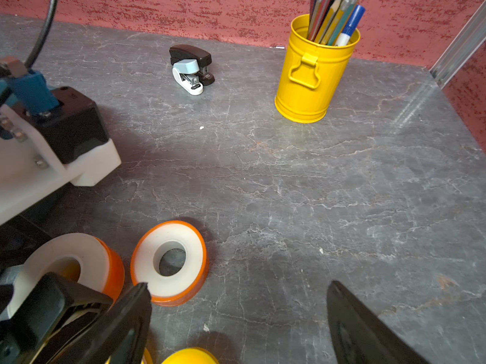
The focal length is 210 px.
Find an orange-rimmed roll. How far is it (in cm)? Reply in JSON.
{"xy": [171, 290], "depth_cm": 18.1}
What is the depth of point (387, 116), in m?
0.36
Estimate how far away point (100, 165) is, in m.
0.13
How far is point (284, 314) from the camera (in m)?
0.20
